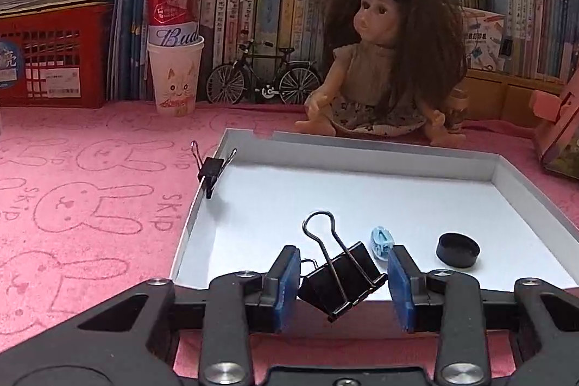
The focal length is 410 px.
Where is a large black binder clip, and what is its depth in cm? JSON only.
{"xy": [341, 278], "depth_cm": 15.1}
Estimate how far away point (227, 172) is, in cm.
36.9
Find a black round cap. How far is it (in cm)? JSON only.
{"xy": [458, 250], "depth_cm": 29.3}
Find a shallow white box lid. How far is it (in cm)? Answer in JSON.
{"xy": [350, 153], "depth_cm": 41.0}
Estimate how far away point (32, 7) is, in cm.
40.0
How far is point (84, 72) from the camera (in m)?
0.473
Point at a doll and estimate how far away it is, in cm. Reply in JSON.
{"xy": [388, 66], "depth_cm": 50.8}
